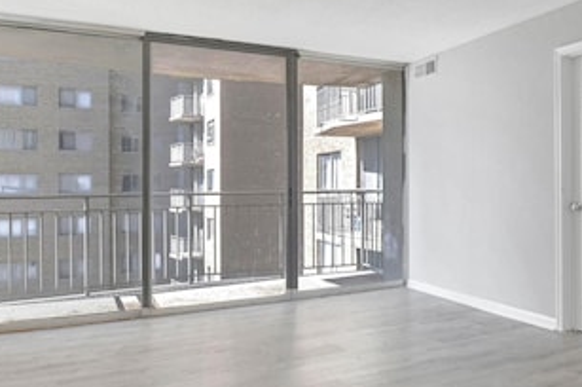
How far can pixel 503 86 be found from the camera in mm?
4774

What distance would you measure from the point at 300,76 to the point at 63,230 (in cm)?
263

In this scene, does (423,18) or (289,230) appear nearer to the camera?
(423,18)

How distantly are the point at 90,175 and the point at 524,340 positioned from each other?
388 centimetres

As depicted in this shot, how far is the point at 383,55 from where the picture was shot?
6.01m

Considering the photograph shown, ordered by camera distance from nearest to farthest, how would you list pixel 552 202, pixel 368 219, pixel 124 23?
pixel 552 202 < pixel 124 23 < pixel 368 219

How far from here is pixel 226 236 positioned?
21.3 ft

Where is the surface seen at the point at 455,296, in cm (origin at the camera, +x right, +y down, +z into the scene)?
(158, 99, 543)

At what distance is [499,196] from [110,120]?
3.42m

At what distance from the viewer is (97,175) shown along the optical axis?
5.54 metres

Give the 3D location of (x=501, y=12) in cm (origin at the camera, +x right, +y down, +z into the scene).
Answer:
(164, -141, 431)

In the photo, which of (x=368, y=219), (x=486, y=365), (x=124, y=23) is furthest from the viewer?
(x=368, y=219)

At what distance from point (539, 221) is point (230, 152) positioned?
119 inches

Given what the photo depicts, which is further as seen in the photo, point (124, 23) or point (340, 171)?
point (340, 171)

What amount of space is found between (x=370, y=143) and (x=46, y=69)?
11.7 ft

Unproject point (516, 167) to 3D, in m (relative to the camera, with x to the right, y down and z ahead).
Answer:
(1.89, -0.21, 4.64)

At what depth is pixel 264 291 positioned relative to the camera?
6204mm

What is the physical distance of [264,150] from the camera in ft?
19.5

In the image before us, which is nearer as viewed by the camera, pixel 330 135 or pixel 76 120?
pixel 76 120

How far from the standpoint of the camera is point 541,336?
405 centimetres

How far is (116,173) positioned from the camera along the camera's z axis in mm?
5533

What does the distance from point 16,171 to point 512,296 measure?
13.9 feet

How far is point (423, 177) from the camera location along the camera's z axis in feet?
19.8
